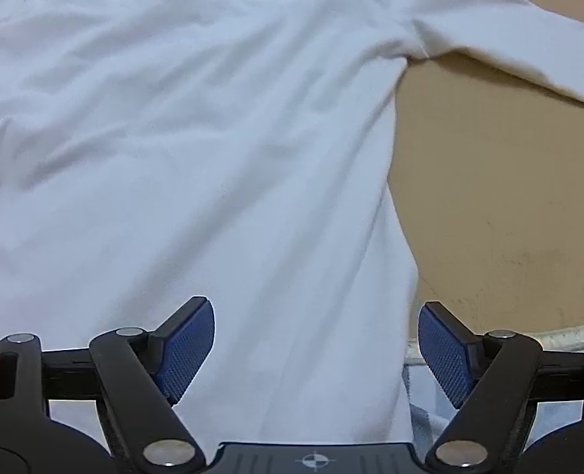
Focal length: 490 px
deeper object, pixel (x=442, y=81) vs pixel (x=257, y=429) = Pixel (x=442, y=81)
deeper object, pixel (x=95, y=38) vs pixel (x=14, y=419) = Pixel (x=95, y=38)
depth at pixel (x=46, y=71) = 36cm
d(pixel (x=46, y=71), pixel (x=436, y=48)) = 33cm
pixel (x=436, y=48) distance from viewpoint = 40cm
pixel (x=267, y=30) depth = 39cm
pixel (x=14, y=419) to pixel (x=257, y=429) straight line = 21cm
